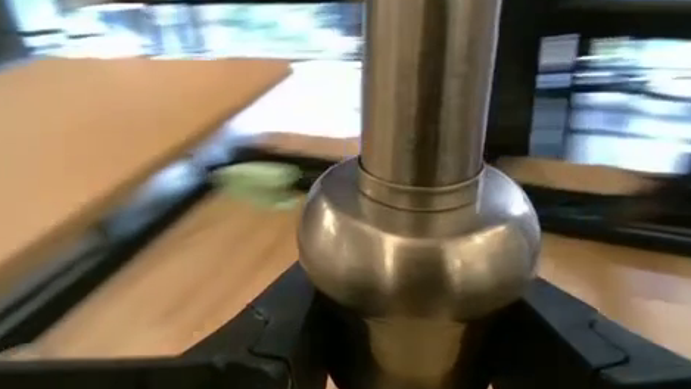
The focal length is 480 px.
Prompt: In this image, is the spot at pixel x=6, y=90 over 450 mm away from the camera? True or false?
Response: True.

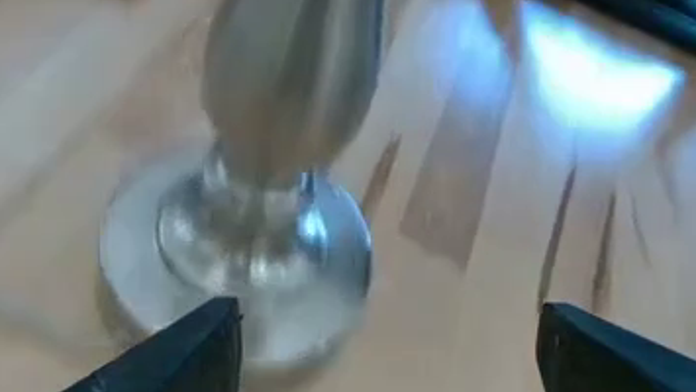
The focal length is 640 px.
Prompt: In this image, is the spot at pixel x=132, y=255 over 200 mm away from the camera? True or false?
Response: True.

